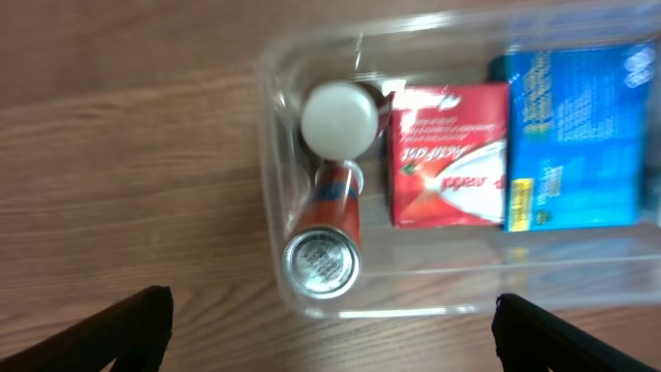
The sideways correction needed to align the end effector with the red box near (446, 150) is 7cm to the right.
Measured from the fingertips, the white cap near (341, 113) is 7cm away.
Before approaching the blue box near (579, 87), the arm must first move 15cm to the right and 4cm up.
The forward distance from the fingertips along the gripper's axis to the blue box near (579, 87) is 13cm.
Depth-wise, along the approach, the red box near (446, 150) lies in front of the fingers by 12cm.
